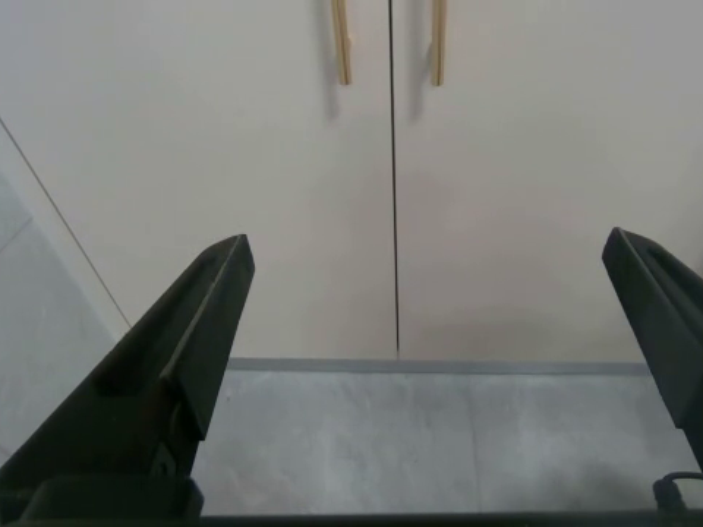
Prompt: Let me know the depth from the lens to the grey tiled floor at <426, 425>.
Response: Approximately 0.756 m

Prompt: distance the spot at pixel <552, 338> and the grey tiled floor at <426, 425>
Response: Approximately 0.248 m

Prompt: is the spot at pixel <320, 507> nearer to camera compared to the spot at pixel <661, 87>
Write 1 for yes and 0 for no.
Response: 0

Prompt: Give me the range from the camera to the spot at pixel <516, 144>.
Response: Approximately 0.457 m

